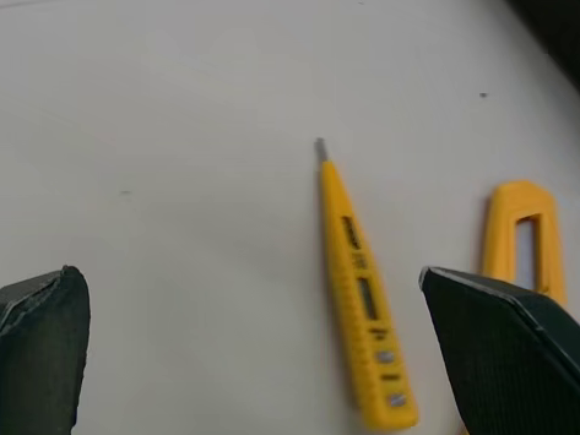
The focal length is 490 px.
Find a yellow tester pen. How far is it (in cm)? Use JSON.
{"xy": [383, 392], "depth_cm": 14.9}
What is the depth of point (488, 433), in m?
0.08
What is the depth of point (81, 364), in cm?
9.3
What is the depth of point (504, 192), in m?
0.19
